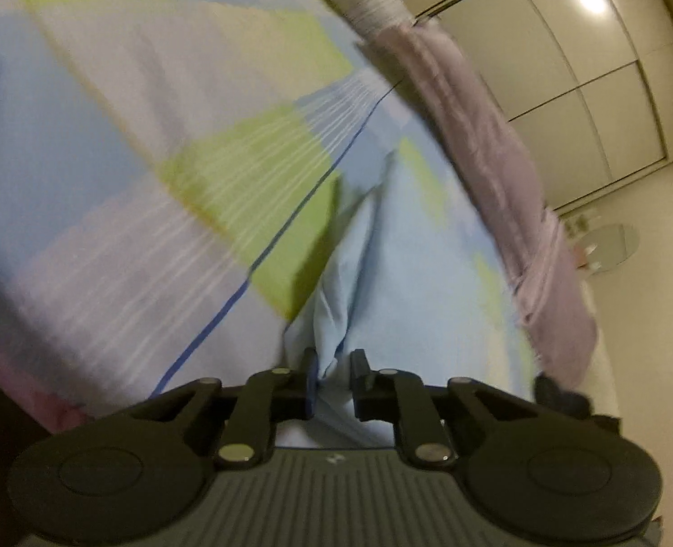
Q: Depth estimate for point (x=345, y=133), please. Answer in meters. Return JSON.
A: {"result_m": 0.361}
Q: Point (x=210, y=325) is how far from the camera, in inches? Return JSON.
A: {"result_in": 5.6}
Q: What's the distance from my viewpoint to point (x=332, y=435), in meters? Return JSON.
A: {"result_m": 0.168}
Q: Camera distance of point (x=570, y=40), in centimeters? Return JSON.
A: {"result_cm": 136.8}
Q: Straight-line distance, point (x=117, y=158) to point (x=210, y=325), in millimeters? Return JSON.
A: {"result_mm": 89}
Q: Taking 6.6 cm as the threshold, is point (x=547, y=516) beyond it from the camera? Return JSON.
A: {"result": false}
